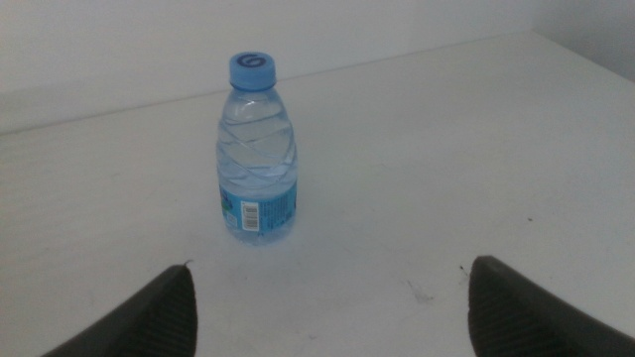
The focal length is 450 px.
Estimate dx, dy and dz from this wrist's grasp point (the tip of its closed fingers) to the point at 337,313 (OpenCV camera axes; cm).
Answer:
(1.2, 7.8, 24.3)

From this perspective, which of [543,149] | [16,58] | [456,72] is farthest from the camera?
[456,72]

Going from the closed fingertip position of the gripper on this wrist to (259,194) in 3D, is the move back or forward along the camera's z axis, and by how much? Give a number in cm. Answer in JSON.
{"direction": "forward", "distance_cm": 23.2}

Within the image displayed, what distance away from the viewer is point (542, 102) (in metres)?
0.64

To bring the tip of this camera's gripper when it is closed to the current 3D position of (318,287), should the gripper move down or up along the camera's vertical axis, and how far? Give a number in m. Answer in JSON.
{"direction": "down", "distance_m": 0.061}

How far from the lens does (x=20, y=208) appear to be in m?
0.44

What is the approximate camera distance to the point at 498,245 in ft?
1.40

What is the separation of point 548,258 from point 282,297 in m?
0.25

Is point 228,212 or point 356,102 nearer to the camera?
point 228,212

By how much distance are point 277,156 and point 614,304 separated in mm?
309

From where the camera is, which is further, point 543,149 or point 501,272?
point 543,149

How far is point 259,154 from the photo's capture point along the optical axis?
1.100ft

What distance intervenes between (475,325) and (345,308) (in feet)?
0.86

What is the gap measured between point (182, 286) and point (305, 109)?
507 millimetres

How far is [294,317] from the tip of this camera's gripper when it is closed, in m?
0.25

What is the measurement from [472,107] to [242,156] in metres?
0.40

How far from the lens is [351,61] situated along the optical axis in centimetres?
66.0

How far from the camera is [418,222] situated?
0.45 meters

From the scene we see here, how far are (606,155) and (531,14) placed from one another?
343 mm

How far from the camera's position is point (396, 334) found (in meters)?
0.35

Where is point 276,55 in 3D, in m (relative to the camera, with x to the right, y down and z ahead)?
(-0.055, -0.164, 0.596)

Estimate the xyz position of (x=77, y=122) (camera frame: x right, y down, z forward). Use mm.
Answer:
(-283, -67, 535)

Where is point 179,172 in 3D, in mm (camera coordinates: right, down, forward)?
(-151, -7, 490)

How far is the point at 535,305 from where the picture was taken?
89 millimetres

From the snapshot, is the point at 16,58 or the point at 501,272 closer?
the point at 501,272

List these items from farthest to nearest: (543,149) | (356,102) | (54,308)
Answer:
(356,102) → (543,149) → (54,308)

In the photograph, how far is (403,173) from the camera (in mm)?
507
